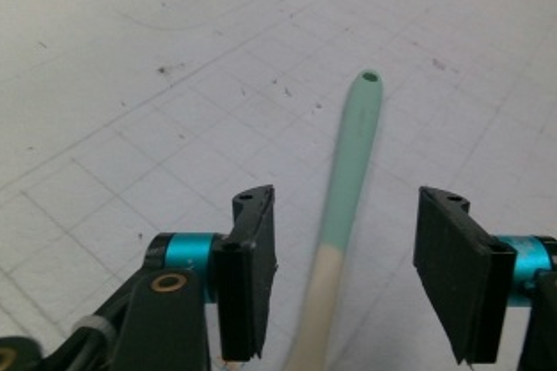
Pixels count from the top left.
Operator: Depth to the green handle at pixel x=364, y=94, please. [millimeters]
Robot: The green handle at pixel x=364, y=94 sits about 184 mm away.
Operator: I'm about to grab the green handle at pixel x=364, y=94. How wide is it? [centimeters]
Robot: The green handle at pixel x=364, y=94: about 1.3 cm.
